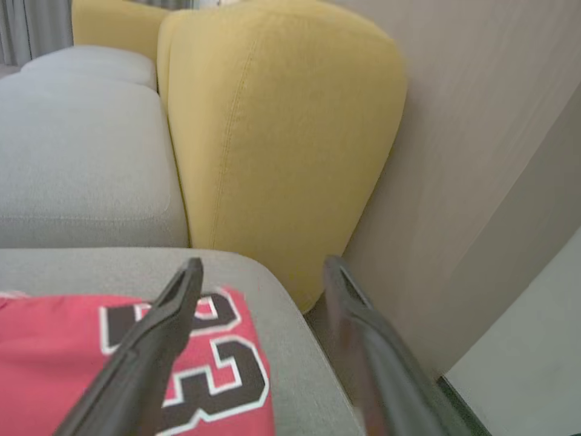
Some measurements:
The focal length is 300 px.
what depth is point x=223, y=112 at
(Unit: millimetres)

420 millimetres

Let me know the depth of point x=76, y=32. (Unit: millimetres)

2013 millimetres

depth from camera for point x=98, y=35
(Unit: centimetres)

205.3 centimetres

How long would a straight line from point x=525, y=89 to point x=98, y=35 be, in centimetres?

261.7 centimetres

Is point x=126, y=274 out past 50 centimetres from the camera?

nope

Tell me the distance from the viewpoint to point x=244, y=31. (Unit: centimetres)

40.2 centimetres

